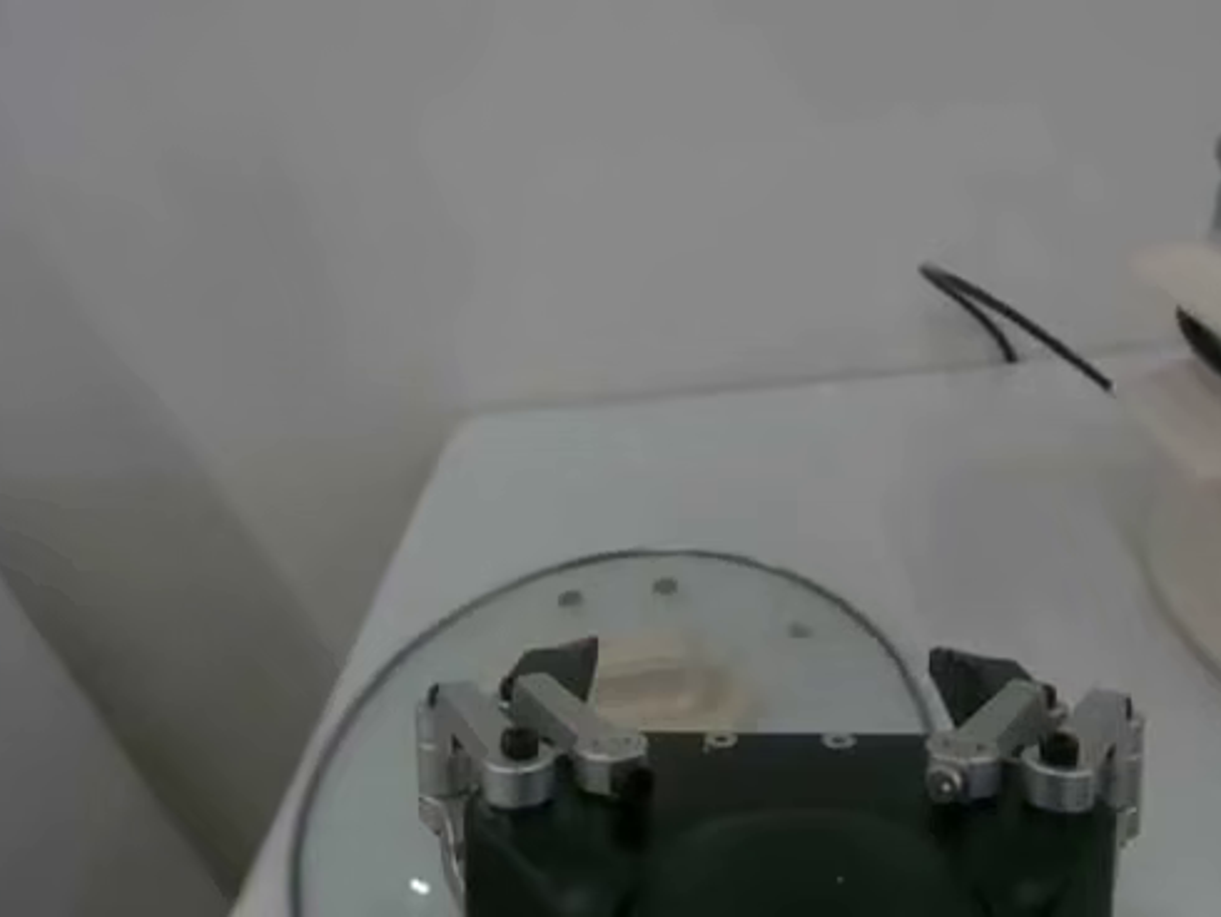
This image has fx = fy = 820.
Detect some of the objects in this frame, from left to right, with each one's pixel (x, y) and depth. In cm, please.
beige food piece: [651, 679], 35.5 cm
glass pot lid: [691, 639], 36.4 cm
black power cord: [960, 290], 62.3 cm

